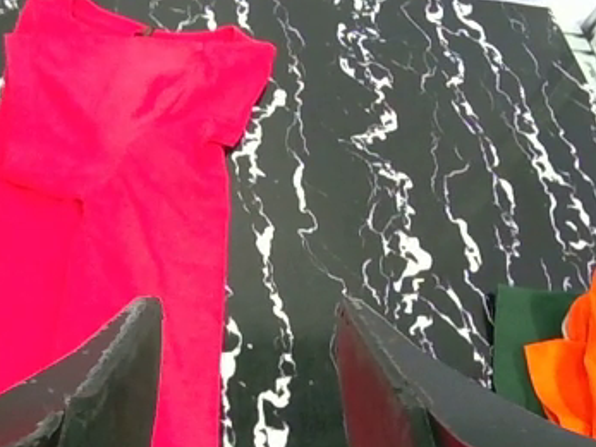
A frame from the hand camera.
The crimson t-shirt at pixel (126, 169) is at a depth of 20.4 inches.
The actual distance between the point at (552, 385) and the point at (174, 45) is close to 16.7 inches.
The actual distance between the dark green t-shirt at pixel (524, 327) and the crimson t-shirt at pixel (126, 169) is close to 13.1 inches.
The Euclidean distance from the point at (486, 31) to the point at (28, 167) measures 20.5 inches.
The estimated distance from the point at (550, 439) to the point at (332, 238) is 18.8 inches.
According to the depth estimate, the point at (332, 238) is 21.7 inches from the camera.
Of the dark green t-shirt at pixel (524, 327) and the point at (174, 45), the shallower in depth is the dark green t-shirt at pixel (524, 327).
